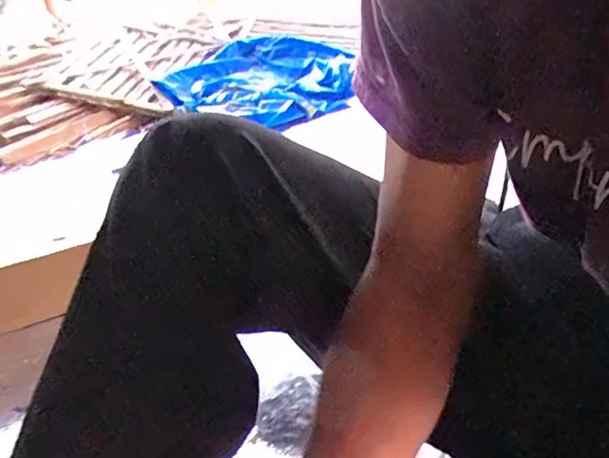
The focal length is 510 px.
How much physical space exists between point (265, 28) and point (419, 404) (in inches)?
61.61

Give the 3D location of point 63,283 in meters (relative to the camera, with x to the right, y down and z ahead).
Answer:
(-0.336, 0.076, 0.713)

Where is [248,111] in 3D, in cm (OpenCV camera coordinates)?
(-14.0, -29.4, 127.8)

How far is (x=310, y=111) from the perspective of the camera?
4.113ft

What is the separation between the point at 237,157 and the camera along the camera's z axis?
0.41 m

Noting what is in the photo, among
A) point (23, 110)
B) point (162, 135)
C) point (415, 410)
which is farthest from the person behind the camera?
point (23, 110)

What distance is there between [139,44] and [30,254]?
75.0cm

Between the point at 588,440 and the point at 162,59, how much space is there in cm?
156.8

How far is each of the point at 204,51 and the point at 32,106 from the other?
0.55 metres

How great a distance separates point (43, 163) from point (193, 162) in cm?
114.3

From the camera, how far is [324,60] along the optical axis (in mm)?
1456

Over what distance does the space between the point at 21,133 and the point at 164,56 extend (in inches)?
19.52

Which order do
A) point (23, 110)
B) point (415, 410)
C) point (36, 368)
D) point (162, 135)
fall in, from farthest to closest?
point (23, 110)
point (36, 368)
point (162, 135)
point (415, 410)

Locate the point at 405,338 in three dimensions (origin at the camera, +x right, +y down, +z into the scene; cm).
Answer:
(6.1, 6.6, 30.8)

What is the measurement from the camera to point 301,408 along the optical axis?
0.53m

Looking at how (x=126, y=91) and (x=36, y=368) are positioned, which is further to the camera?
(x=126, y=91)

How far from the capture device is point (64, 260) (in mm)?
696

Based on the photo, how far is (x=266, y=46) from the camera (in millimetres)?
1566

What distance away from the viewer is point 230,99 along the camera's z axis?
1.39 meters

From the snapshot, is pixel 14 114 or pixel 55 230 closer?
pixel 14 114

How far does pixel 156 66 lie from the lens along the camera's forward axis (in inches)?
62.50

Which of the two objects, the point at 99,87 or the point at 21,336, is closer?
the point at 21,336

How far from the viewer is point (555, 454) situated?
38.2 centimetres
